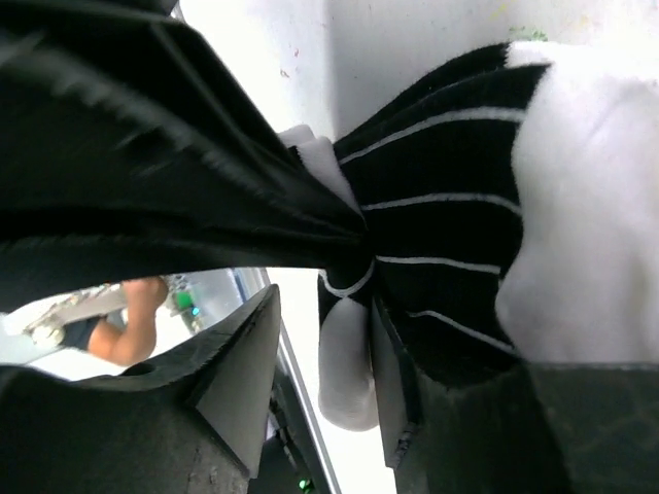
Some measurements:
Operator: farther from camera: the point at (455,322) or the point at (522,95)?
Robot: the point at (455,322)
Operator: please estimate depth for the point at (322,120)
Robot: approximately 14.7 cm
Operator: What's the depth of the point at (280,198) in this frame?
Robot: approximately 9.7 cm
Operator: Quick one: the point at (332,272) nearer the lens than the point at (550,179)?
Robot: no
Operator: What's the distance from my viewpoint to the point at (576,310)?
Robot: approximately 6.3 cm
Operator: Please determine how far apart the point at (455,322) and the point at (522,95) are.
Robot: approximately 5.6 cm
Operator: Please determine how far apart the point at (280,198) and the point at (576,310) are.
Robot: approximately 6.5 cm
